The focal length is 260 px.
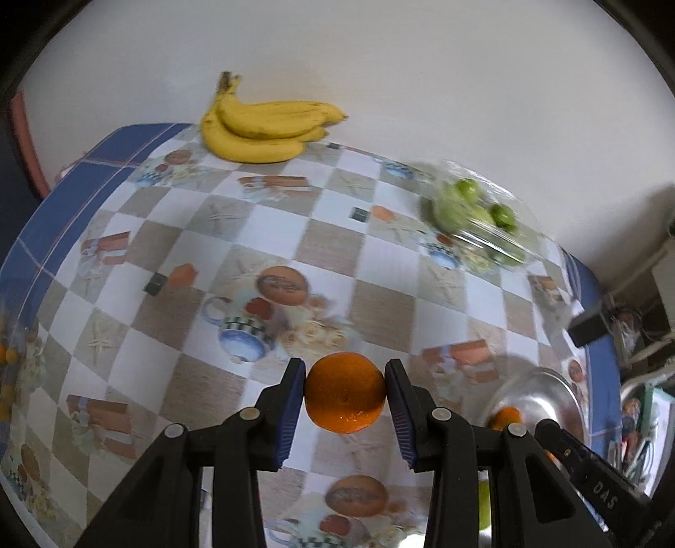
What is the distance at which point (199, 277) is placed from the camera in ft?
0.743

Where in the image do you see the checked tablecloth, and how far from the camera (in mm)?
(269, 236), 263 mm

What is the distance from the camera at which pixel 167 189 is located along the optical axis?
269 millimetres

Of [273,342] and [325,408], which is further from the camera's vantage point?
[273,342]

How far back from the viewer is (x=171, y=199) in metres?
0.262

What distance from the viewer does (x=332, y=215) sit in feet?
0.965

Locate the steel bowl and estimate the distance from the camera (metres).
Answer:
(544,401), 0.230 metres

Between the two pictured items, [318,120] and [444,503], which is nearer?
[444,503]

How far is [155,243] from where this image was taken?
0.231m

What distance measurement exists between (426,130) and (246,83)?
1.013 feet

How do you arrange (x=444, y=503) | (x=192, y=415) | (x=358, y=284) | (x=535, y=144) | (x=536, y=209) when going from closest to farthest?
(x=444, y=503) < (x=192, y=415) < (x=358, y=284) < (x=535, y=144) < (x=536, y=209)

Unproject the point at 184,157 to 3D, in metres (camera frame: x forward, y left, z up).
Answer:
(0.306, 0.245, 0.218)

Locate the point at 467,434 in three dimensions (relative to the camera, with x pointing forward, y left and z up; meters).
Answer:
(0.062, -0.036, -0.040)

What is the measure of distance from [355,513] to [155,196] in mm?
419

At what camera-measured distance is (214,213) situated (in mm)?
263

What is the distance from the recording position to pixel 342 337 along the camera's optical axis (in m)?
0.230

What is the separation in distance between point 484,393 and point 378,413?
0.597 ft

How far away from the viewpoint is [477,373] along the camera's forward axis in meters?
0.238

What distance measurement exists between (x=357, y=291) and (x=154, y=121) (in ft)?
1.871
